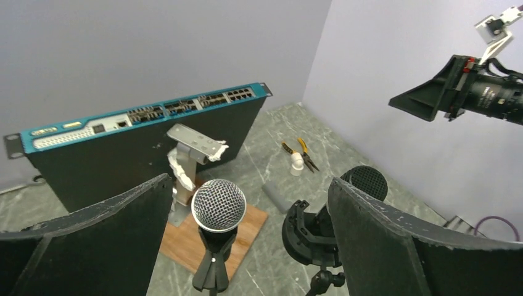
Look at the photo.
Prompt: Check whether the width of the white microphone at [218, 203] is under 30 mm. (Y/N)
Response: N

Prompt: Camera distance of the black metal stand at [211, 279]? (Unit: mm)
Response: roughly 278 mm

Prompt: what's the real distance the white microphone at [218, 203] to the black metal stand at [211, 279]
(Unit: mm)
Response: roughly 90 mm

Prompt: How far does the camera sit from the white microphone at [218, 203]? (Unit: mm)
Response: roughly 250 mm

